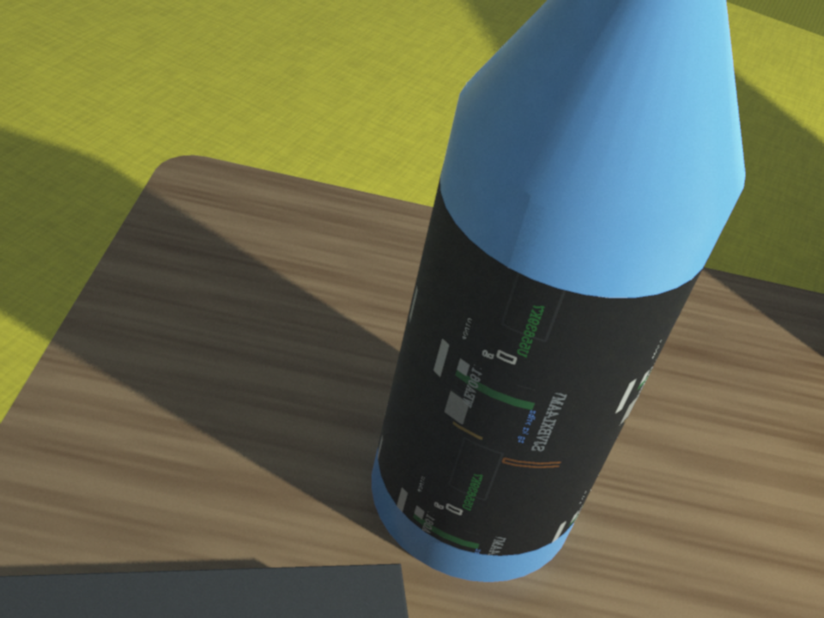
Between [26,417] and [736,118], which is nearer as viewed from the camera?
[736,118]

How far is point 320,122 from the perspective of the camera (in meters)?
0.457

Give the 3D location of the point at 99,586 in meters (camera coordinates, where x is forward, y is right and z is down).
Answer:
(0.227, -0.076, 0.067)

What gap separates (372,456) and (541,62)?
0.163 m

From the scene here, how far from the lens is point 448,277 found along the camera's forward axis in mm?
225

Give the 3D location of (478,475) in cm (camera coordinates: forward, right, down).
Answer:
(25.4, 1.8, 4.5)

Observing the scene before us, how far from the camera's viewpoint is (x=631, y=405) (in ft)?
0.823

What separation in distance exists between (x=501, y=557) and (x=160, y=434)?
11.8 centimetres

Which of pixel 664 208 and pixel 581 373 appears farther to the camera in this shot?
pixel 581 373

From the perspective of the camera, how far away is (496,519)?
0.870ft

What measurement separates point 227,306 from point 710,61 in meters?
0.217

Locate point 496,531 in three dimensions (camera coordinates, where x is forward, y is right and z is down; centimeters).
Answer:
(26.9, 2.4, 6.4)

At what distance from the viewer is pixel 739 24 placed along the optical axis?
2.058 ft

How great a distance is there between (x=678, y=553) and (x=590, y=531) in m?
0.030

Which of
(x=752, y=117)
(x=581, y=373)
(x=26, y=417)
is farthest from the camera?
(x=752, y=117)

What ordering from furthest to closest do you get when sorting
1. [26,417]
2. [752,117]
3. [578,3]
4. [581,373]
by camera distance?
[752,117] → [26,417] → [581,373] → [578,3]

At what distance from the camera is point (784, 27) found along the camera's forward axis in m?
0.637

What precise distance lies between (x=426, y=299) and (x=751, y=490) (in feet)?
0.539

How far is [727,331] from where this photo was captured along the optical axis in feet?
1.294

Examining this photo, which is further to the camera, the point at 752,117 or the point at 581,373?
the point at 752,117

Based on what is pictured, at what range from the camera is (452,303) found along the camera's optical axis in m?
0.227

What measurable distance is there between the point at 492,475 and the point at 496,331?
5.0cm

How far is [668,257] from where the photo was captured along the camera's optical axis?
202mm
